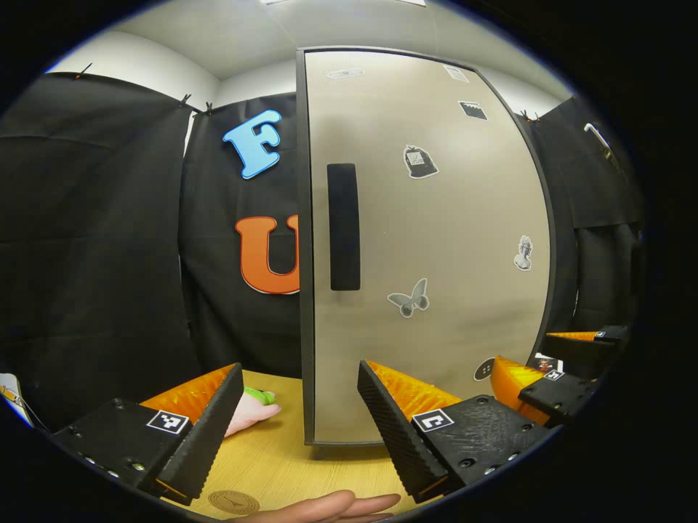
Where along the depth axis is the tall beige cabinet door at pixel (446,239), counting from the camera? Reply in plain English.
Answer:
That's 24.6 centimeters.
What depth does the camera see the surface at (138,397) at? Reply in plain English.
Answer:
41.1 centimeters from the camera.
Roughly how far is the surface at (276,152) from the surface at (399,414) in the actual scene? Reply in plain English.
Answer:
88.4 centimeters
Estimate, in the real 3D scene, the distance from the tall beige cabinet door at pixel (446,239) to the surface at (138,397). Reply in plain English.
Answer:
approx 104.2 centimeters
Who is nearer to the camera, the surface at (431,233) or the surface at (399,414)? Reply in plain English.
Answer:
Pretty sure it's the surface at (399,414).
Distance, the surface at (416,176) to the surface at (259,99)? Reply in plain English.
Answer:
Roughly 92.2 centimeters.
